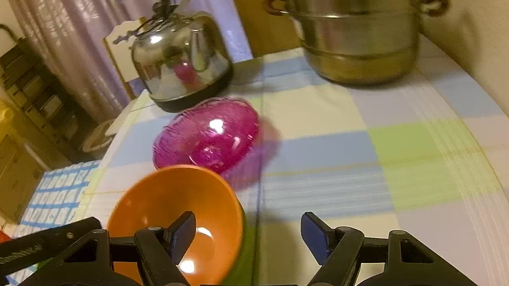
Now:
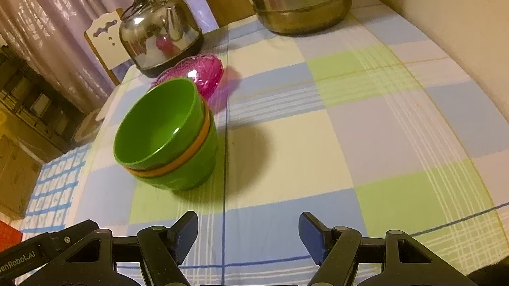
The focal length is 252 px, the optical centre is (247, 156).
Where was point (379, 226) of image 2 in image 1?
out of view
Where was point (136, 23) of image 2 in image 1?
[152, 42]
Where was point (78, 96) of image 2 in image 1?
[91, 103]
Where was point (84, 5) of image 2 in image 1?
[106, 9]
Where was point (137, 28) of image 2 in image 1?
[153, 49]
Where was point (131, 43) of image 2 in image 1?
[144, 65]
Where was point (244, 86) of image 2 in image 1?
[285, 154]
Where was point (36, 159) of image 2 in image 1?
[39, 163]
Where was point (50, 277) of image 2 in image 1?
on the gripper
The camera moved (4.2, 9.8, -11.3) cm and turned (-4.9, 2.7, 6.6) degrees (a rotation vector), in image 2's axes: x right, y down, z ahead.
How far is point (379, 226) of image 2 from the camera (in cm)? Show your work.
Match in image 1: out of view, so can't triangulate
Depth ≈ 24.1 cm
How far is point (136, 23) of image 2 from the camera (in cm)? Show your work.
Match in image 1: (152, 42)
Lens distortion: too large to triangulate
Depth ≈ 54.4 cm
